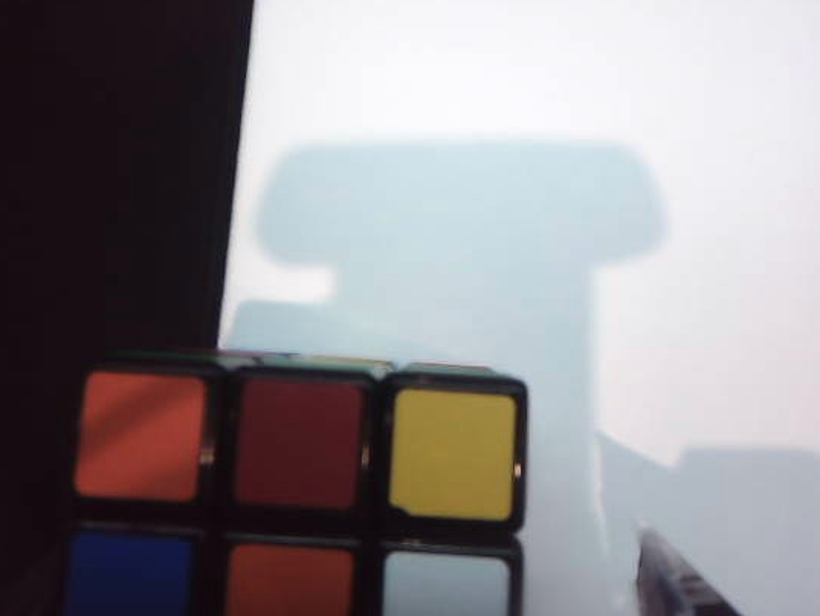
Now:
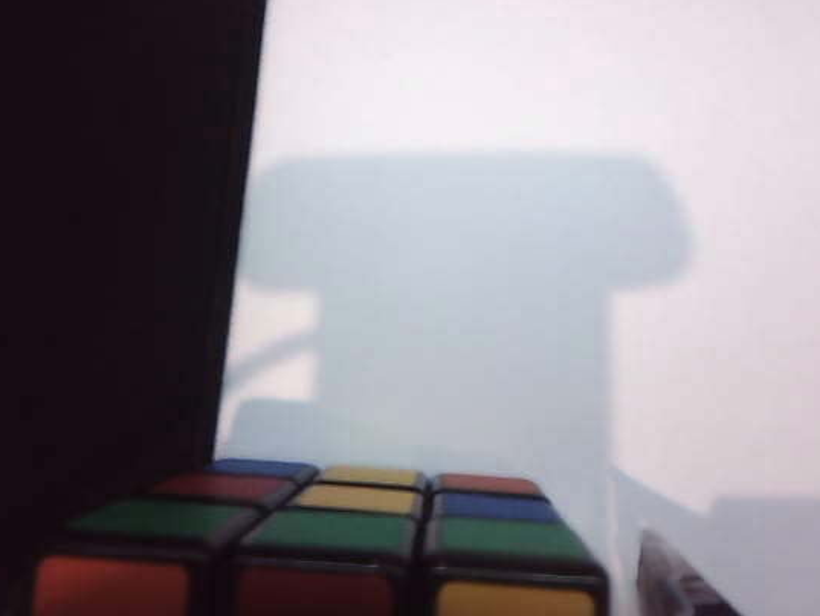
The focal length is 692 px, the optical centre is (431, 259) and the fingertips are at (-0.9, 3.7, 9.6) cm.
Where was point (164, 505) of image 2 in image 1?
[180, 354]
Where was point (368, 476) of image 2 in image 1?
[350, 356]
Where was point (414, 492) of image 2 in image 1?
[386, 364]
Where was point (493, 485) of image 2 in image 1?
[456, 367]
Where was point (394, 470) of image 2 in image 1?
[372, 356]
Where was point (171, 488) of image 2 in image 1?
[187, 350]
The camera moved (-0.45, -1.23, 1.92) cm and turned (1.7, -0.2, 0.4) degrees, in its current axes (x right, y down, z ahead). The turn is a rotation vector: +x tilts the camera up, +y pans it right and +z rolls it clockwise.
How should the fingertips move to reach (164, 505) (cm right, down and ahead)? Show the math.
Match in image 1: (180, 354)
Lens distortion: small
Without the rotation = (180, 354) rotated by (-1.7, 0.2, -0.4) degrees = (182, 377)
Parallax in y = 377 - 505 = -128 px
Pixels from centre = 377 - 259 = 118 px
Depth = (focal length * move down - pixels from centre * move ahead) / parallax = (692 * (-1.23) - 118 * 1.92) / (-128) = (-851.16 - 226.56) / (-128) = -1077.72 / (-128) = 8.4 cm
Right of the camera = (x - centre x) * depth / focal length = (164 - 431) * 8.4 / 692 = -3.2 cm
Down from the camera = (y - centre y) * depth / focal length = (505 - 259) * 8.4 / 692 = 3.0 cm
From the fingertips = (right, down, depth) - fingertips = (-3.2, 3.0, 8.4) - (-0.9, 3.7, 9.6) = (-2.3, -0.7, -1.2) cm
Between the fingers? maybe
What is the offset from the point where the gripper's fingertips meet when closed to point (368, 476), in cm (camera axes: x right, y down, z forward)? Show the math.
Match in image 1: (350, 356)
Lens distortion: small
Without the rotation = (350, 356) rotated by (-1.7, 0.2, -0.4) degrees = (353, 378)
Parallax in y = 378 - 476 = -98 px
Pixels from centre = 378 - 259 = 119 px
Depth = (focal length * move down - pixels from centre * move ahead) / parallax = (692 * (-1.23) - 119 * 1.92) / (-98) = (-851.16 - 228.48) / (-98) = -1079.64 / (-98) = 11.0 cm
Right of the camera = (x - centre x) * depth / focal length = (368 - 431) * 11.0 / 692 = -1.0 cm
Down from the camera = (y - centre y) * depth / focal length = (476 - 259) * 11.0 / 692 = 3.4 cm
From the fingertips = (right, down, depth) - fingertips = (-1.0, 3.4, 11.0) - (-0.9, 3.7, 9.6) = (-0.1, -0.3, 1.4) cm
Between the fingers? maybe
